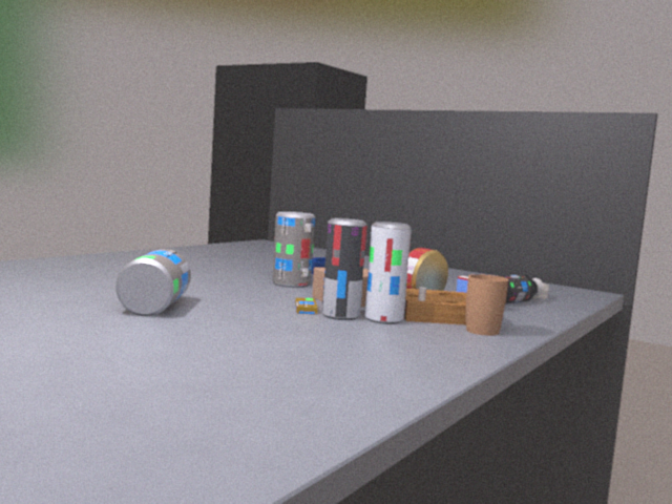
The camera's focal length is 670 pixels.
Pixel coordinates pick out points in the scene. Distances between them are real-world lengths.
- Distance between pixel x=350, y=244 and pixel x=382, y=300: 87 mm
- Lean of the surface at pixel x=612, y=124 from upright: 0°
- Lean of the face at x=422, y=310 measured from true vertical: 0°
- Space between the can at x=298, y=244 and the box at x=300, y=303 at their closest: 130 mm
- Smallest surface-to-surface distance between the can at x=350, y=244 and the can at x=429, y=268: 130 mm
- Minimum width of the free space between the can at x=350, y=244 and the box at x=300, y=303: 6 mm
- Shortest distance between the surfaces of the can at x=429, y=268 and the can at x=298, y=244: 159 mm
